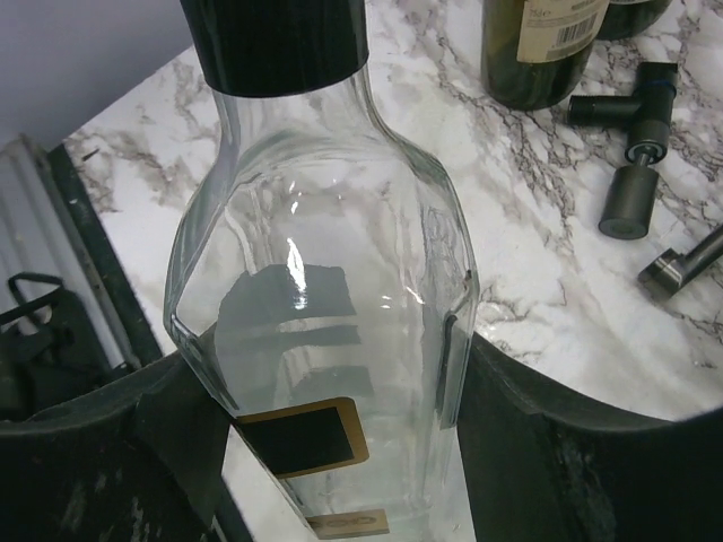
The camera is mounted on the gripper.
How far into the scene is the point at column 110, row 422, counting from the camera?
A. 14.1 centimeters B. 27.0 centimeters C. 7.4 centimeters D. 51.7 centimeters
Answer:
C
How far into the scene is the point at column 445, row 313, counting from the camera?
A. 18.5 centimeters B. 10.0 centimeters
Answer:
B
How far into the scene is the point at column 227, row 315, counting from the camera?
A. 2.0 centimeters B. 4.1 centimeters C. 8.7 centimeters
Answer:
C
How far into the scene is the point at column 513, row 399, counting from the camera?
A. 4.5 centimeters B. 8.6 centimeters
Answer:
B
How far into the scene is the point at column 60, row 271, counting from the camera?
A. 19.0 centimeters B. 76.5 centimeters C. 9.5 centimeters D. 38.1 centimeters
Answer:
D
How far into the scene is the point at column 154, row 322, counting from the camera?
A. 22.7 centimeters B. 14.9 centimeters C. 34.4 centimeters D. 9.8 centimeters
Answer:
C
